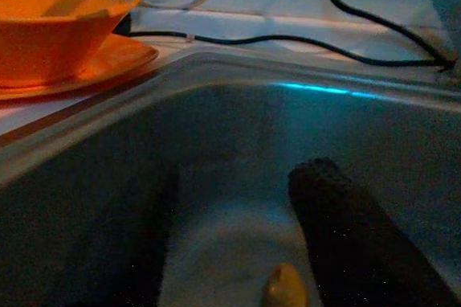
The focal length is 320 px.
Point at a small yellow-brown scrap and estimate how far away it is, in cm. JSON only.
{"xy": [285, 298], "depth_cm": 28.7}
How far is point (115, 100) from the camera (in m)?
0.248
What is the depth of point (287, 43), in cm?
36.6
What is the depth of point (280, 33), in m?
0.368
